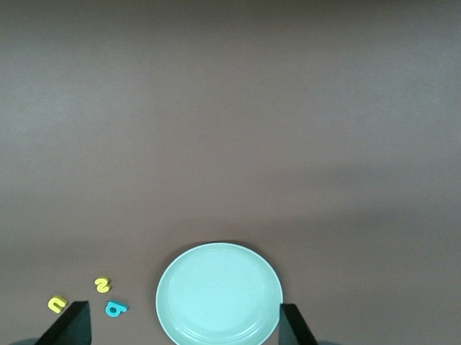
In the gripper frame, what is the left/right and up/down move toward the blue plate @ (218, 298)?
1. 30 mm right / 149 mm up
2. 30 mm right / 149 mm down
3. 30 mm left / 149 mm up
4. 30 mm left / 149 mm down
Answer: 2
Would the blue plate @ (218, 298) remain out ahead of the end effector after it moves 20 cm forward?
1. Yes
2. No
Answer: 1
